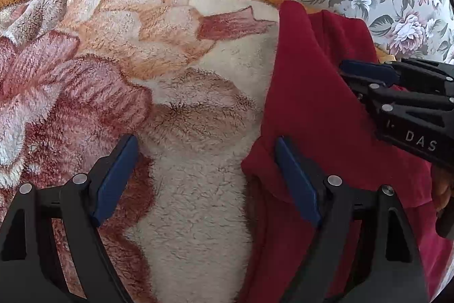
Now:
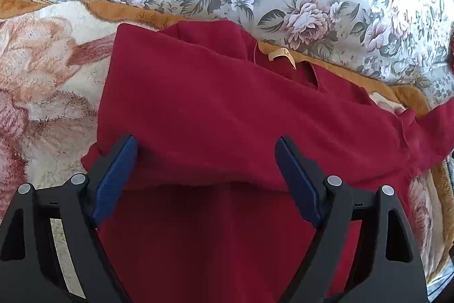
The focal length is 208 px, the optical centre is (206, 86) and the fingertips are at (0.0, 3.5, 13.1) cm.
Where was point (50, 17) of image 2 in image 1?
out of view
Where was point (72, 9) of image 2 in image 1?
out of view
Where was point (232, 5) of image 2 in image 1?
[352, 3]
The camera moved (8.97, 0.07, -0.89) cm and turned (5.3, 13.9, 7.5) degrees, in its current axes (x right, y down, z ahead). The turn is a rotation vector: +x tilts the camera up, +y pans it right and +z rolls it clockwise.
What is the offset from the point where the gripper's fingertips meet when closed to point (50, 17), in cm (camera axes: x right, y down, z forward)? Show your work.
In image 1: out of view, so can't triangulate
Estimated depth ≈ 20.7 cm
Right of the camera ≈ -20.5 cm
Down from the camera ≈ -9.2 cm
Offset = (right, down, depth) - fingertips = (-20.5, -9.2, 20.7) - (0.0, 3.5, 13.1) = (-20.5, -12.7, 7.6) cm
Between the fingers? no
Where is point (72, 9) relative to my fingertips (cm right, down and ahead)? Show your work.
In image 1: out of view, so can't triangulate
Estimated depth ≈ 22.3 cm
Right of the camera ≈ -18.0 cm
Down from the camera ≈ -10.3 cm
Offset = (right, down, depth) - fingertips = (-18.0, -10.3, 22.3) - (0.0, 3.5, 13.1) = (-18.0, -13.8, 9.2) cm
Between the fingers? no
